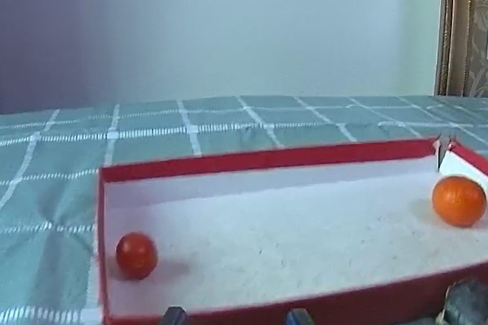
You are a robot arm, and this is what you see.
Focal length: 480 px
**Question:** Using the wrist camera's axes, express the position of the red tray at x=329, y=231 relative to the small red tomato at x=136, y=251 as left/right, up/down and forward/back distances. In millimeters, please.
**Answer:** right by 122, up by 8, forward by 64

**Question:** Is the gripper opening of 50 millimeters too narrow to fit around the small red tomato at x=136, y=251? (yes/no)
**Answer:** No

